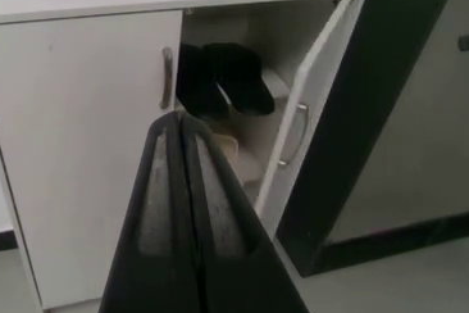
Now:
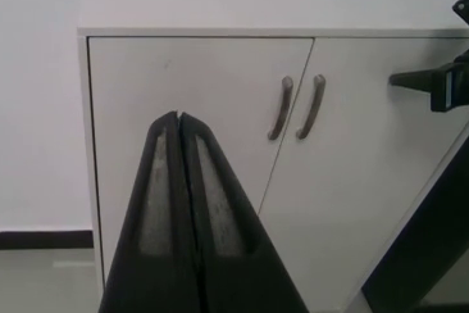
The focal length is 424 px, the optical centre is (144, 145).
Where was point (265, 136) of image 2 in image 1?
[158, 106]
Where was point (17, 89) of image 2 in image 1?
out of view
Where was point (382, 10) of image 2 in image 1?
out of view
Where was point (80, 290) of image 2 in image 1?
[15, 289]
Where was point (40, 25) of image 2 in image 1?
out of view
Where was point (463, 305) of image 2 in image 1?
[364, 241]
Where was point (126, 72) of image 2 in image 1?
[12, 58]
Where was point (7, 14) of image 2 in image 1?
out of view
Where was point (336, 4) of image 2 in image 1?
out of view
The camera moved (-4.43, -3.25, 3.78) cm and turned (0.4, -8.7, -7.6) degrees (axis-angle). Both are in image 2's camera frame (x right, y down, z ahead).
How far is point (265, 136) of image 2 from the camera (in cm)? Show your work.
Same point in image 1: (158, 106)
Lens distortion: small
With the camera's turn undone = (158, 106) rotated by (-0.4, 8.7, 7.6) degrees = (228, 115)
Disparity in x = 228 - 265 = -37 px
Pixels from centre = 228 - 144 = 84 px
Depth = (focal length * move right - pixels from centre * move ahead) / disparity = (424 * (-4.43) - 84 * 3.78) / (-37) = (-1878.32 - 317.52) / (-37) = -2195.84 / (-37) = 59.3 cm
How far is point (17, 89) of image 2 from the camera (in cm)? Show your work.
Same point in image 1: out of view, so can't triangulate
Depth by eye ~ 85.6 cm
